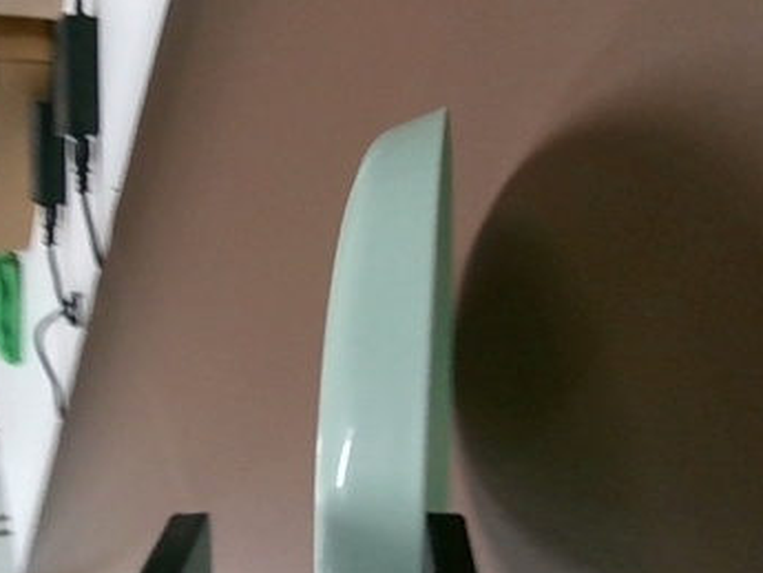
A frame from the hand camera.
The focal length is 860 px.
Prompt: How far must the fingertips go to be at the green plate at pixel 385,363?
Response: approx. 4.1 centimetres

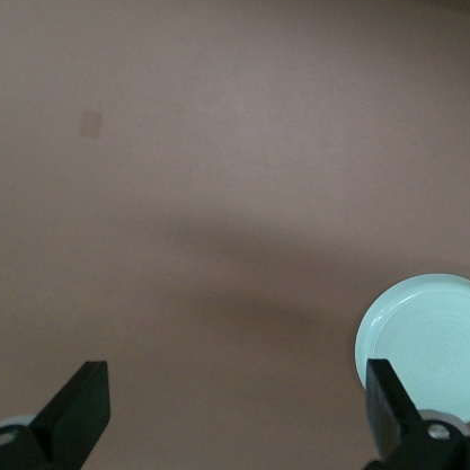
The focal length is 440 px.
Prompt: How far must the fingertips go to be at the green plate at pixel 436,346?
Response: approx. 37.6 centimetres

